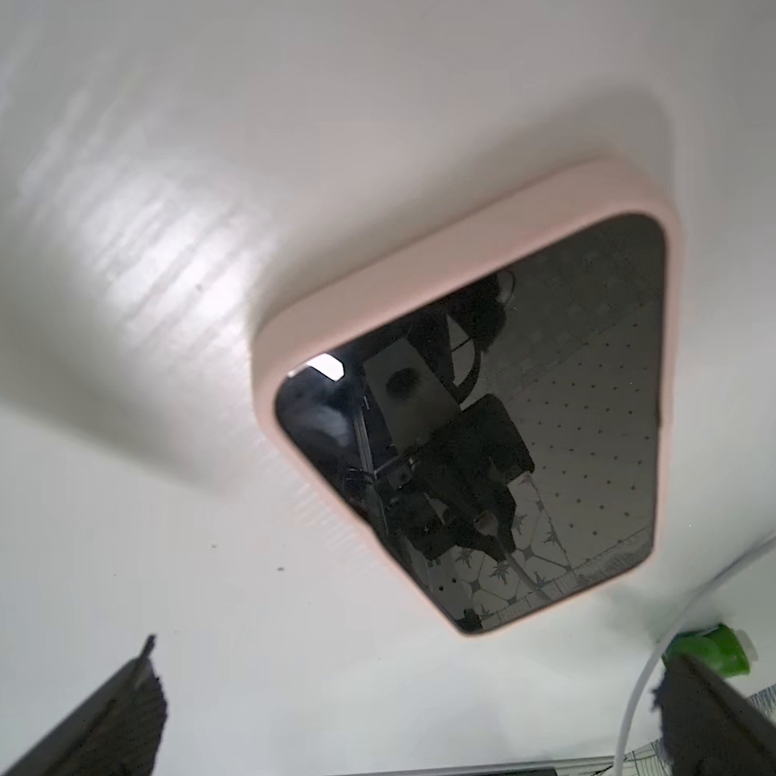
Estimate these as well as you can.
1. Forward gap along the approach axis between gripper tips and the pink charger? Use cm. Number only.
2.5
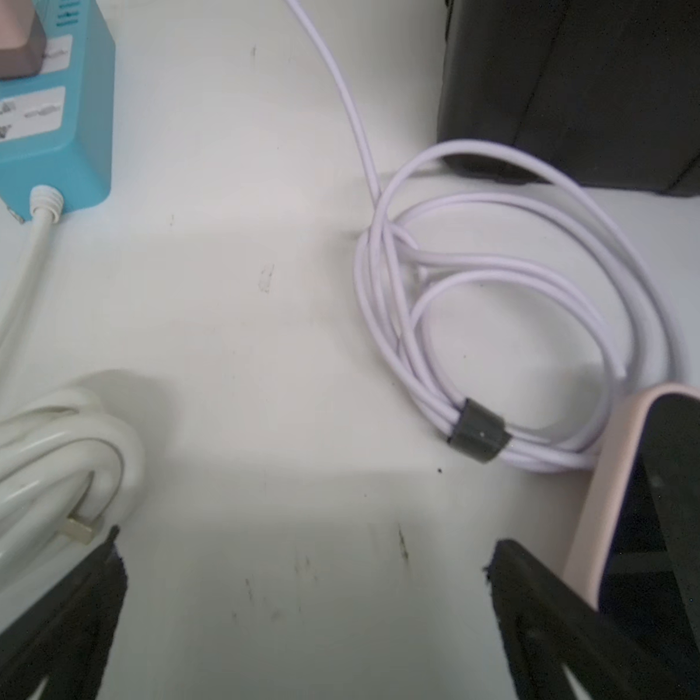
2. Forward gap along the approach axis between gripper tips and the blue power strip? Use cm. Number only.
13.7
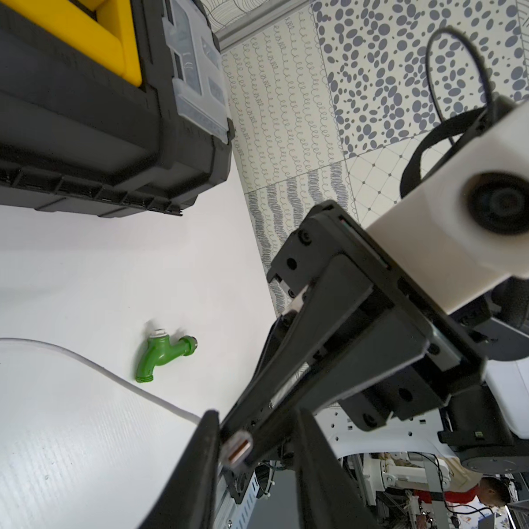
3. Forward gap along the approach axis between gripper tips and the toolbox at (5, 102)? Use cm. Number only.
9.1
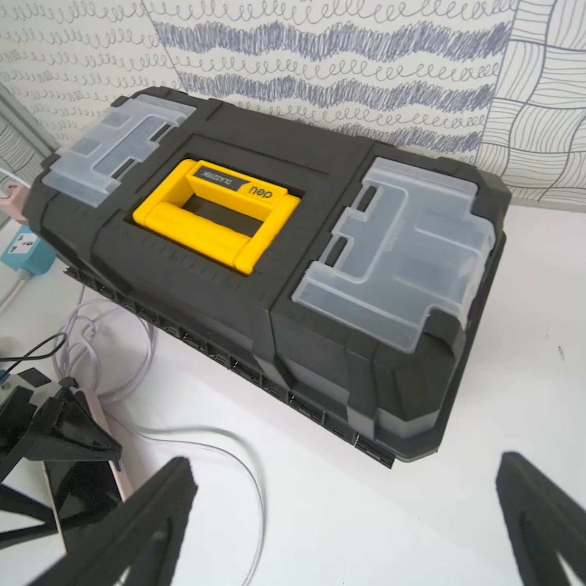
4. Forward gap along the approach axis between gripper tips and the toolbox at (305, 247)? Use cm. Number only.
15.0
